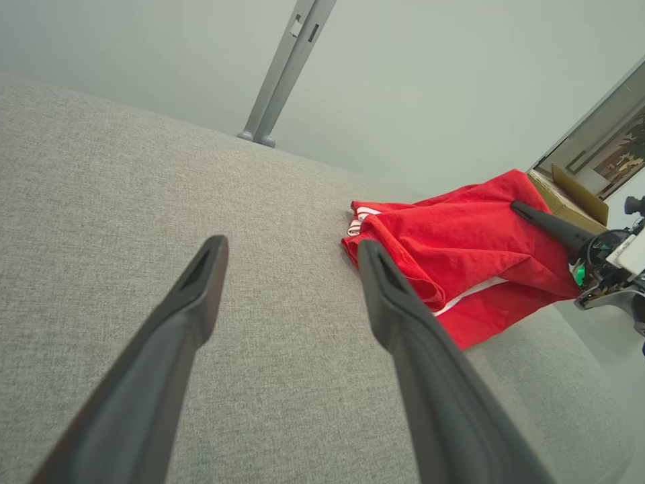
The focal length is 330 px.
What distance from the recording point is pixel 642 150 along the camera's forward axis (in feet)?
10.58

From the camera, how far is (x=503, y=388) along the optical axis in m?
0.32

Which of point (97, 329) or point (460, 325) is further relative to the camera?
point (460, 325)

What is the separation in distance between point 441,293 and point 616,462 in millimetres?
266

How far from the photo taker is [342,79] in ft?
2.25

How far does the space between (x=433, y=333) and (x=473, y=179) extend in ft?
3.44

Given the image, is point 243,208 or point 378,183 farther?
point 378,183

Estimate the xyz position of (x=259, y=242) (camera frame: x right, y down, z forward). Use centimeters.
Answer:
(-5.2, 0.0, 26.7)

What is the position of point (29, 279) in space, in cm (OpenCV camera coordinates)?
(-15.5, 2.1, 15.4)

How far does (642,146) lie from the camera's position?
3239 millimetres

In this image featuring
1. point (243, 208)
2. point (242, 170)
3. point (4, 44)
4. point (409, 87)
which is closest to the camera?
point (243, 208)

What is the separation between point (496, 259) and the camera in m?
0.33

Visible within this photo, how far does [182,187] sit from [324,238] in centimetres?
13.8

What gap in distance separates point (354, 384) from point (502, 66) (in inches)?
32.52

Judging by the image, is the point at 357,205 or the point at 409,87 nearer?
the point at 357,205

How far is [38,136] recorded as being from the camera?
219 millimetres

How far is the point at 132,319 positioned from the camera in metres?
0.17

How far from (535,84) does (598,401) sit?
0.73 metres

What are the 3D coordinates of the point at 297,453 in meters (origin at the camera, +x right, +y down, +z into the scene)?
(-0.014, 0.116, 0.181)

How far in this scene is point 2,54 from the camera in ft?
1.34

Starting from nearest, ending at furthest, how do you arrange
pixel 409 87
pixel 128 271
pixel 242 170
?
1. pixel 128 271
2. pixel 242 170
3. pixel 409 87

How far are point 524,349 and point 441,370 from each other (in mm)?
384

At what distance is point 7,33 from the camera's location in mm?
397
